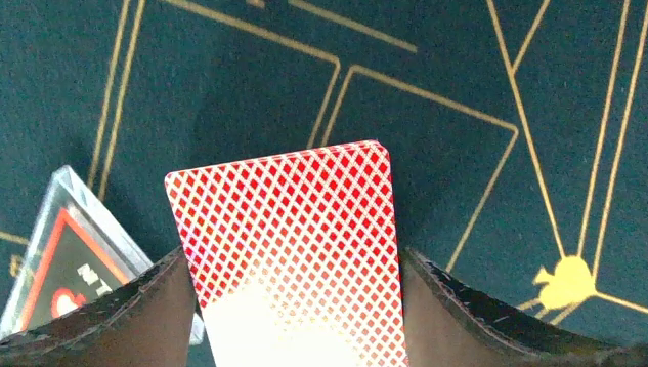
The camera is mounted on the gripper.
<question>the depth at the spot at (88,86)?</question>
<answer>12.8 cm</answer>
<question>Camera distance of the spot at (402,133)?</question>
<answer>14.4 cm</answer>
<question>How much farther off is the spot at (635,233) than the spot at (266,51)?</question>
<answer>3.4 cm</answer>
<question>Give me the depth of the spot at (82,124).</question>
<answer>13.1 cm</answer>
